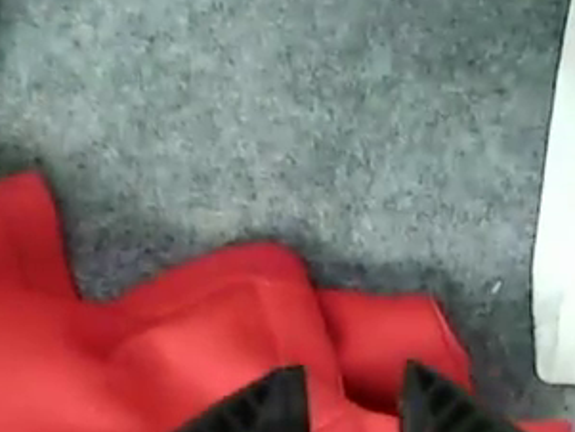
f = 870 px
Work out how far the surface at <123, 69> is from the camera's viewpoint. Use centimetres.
about 17.9 centimetres

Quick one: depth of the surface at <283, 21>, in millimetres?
about 173 millimetres

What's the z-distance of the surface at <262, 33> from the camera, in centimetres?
about 17.4 centimetres

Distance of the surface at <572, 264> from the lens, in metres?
about 0.188 metres

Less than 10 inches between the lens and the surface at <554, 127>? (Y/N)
Y

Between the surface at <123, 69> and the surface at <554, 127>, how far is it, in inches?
about 3.5 inches

